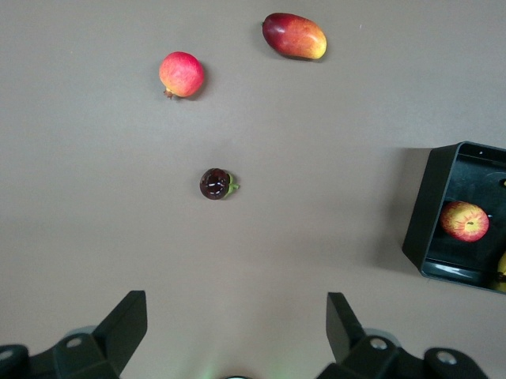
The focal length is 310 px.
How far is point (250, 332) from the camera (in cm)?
67.2
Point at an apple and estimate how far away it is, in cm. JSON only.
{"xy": [464, 220], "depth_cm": 54.7}
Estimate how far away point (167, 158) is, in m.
0.630
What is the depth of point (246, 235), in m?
0.644
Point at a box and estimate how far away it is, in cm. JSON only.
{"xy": [431, 205], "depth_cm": 54.4}
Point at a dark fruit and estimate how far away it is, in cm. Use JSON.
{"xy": [215, 183], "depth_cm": 58.2}
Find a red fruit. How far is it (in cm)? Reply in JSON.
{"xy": [181, 74], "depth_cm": 54.0}
